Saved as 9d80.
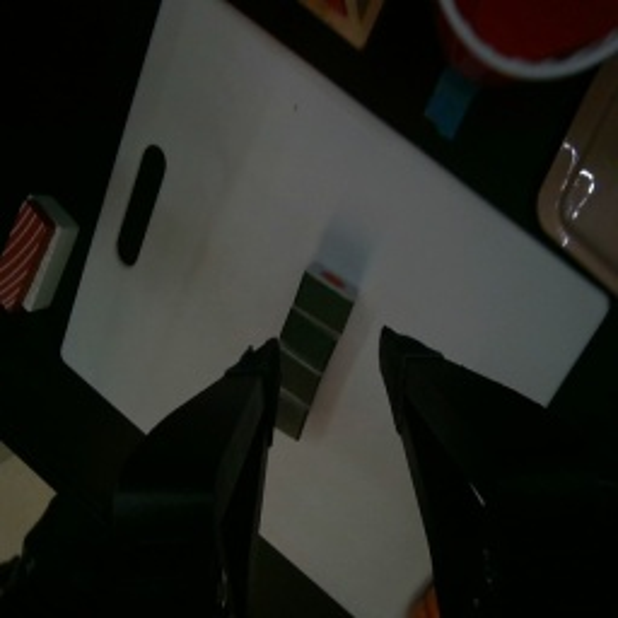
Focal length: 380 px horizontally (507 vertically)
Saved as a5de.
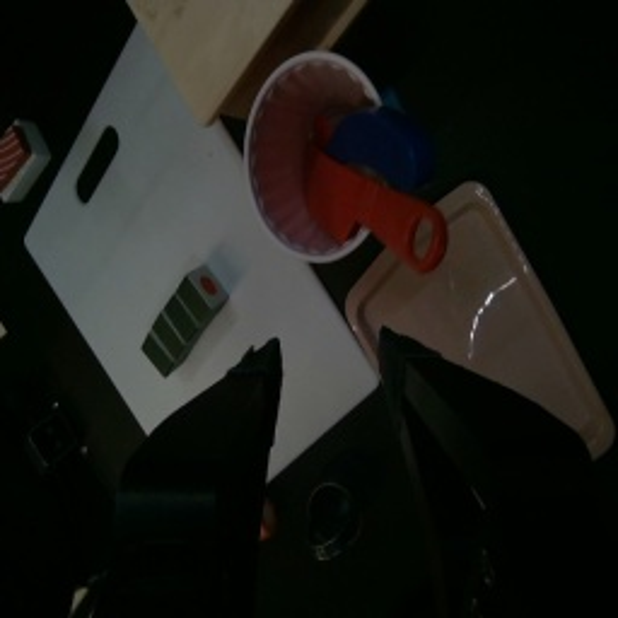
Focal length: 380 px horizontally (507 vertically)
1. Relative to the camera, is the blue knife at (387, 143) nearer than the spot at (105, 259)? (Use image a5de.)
Yes.
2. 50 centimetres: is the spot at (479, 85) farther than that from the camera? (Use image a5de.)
No.
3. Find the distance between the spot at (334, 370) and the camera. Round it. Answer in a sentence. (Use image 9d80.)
From where the picture was taken, the spot at (334, 370) is about 28 centimetres away.
